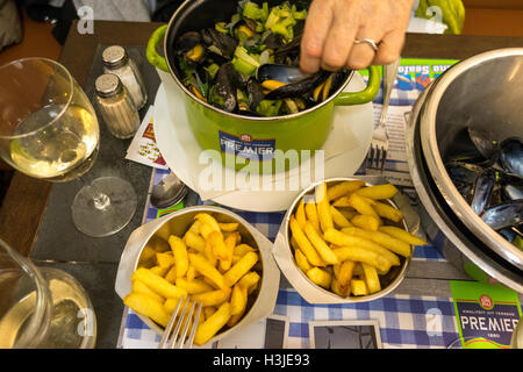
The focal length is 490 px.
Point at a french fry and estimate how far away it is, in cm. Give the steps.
Pixel: (359, 242)
Opposite edges: (327, 231), (399, 258)
Apparent size = √((399 - 327)² + (258 - 231)²) = 77 px
Real size ≈ 6.3 cm
Depth = focal length · real size / apparent size = 490 · 6.3 / 77 = 40.1 cm
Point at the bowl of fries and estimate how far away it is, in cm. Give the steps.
Pixel: (199, 271)
Opposite edges: (120, 264), (279, 278)
Apparent size = √((279 - 120)² + (278 - 264)²) = 160 px
Real size ≈ 13.3 cm
Depth = focal length · real size / apparent size = 490 · 13.3 / 160 = 40.7 cm
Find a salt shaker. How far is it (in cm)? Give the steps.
Pixel: (116, 106)
Opposite edges: (102, 74), (129, 137)
Apparent size = √((129 - 102)² + (137 - 74)²) = 69 px
Real size ≈ 7.0 cm
Depth = focal length · real size / apparent size = 490 · 7.0 / 69 = 49.7 cm
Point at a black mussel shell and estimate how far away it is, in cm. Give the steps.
Pixel: (299, 86)
Opposite edges: (265, 98), (329, 73)
Apparent size = √((329 - 265)² + (98 - 73)²) = 69 px
Real size ≈ 6.1 cm
Depth = focal length · real size / apparent size = 490 · 6.1 / 69 = 43.3 cm
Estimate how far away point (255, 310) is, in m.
0.41
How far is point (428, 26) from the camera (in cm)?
71.5
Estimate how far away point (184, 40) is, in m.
0.47
